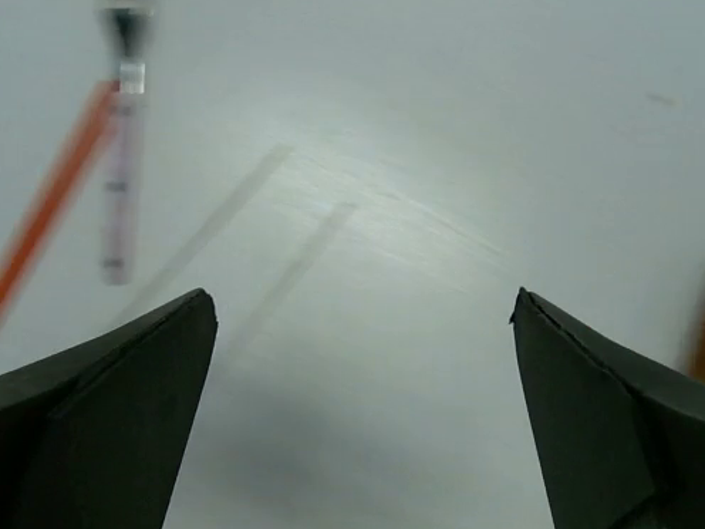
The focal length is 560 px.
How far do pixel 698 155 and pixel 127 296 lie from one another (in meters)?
0.39

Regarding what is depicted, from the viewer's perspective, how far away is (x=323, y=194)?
354 millimetres

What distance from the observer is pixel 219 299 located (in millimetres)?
348

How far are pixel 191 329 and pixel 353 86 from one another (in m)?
0.26

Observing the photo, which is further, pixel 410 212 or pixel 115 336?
pixel 410 212

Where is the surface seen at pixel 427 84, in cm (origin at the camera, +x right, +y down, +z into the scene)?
(4.9, -11.8, 36.0)

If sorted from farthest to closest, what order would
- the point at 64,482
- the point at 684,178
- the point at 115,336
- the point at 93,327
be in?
the point at 684,178 > the point at 93,327 > the point at 115,336 > the point at 64,482

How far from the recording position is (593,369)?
0.09 meters

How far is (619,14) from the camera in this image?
369 millimetres

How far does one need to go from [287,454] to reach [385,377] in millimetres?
75

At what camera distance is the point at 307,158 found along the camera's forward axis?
13.93 inches

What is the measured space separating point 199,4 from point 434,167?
18.2 cm

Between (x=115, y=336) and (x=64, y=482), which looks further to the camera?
(x=115, y=336)

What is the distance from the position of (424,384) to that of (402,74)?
201 mm

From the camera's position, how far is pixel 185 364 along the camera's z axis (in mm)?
132

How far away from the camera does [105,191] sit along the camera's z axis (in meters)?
0.35

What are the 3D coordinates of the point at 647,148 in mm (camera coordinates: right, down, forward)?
(203, -80, 367)

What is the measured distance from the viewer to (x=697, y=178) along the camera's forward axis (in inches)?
14.48

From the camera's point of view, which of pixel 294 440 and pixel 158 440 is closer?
pixel 158 440

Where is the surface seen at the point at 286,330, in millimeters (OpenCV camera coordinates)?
(-40, 40, 349)

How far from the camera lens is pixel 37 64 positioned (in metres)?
0.35

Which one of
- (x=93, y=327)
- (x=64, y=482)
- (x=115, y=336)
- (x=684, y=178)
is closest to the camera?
(x=64, y=482)

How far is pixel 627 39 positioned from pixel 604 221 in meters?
0.13
